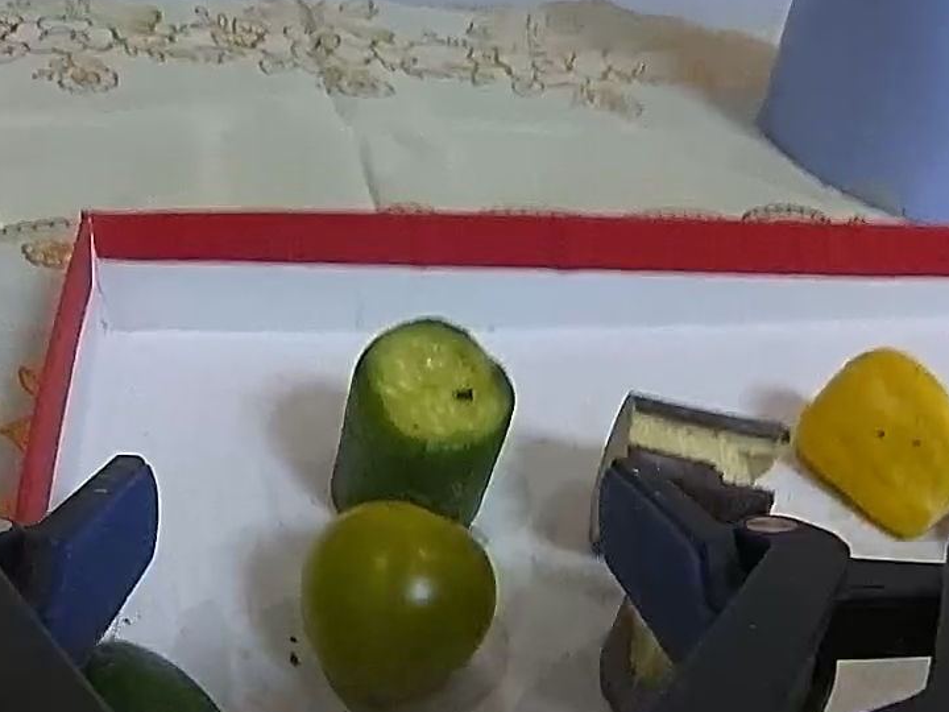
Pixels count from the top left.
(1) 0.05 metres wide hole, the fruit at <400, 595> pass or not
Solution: yes
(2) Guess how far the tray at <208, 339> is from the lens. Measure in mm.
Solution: 260 millimetres
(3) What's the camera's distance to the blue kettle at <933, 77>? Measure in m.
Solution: 0.373 metres
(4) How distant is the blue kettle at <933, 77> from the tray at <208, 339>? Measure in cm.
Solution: 32.0 centimetres
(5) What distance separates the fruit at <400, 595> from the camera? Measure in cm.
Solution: 15.7 centimetres
